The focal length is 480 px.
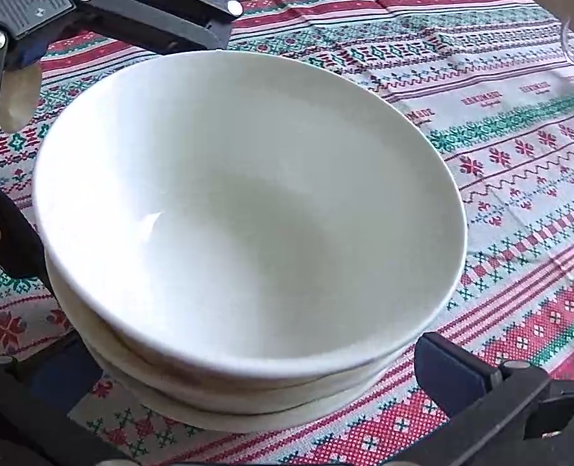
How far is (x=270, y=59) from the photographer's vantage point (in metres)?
0.15

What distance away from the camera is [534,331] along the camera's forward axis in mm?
208

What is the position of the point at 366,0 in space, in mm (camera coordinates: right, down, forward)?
(71, -202, 383)

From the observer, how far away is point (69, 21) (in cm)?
14.8

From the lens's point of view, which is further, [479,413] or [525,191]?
[525,191]

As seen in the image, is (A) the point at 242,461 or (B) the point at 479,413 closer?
(B) the point at 479,413

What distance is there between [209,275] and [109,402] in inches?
2.96

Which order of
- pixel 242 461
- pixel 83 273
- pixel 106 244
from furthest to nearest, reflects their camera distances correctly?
pixel 242 461 > pixel 106 244 > pixel 83 273

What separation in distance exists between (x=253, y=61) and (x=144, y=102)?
43 mm

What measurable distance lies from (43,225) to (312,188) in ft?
0.28

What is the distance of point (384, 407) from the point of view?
179 mm

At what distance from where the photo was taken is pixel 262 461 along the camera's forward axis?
0.16 m

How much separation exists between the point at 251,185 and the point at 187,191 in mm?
21

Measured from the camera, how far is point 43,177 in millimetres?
94

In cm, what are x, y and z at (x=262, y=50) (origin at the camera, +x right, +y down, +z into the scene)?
(-1.6, -12.6, 31.7)

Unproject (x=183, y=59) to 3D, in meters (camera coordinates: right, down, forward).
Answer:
(-0.031, -0.053, 0.139)

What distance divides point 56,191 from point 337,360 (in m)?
0.07

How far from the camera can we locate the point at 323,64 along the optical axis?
0.31 metres

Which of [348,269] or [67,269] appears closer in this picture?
[67,269]

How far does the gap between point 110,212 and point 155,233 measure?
1.7 cm

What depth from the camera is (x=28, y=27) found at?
0.440 ft

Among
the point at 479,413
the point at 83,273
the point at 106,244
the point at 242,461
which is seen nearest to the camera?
the point at 479,413

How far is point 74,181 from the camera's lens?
0.352ft
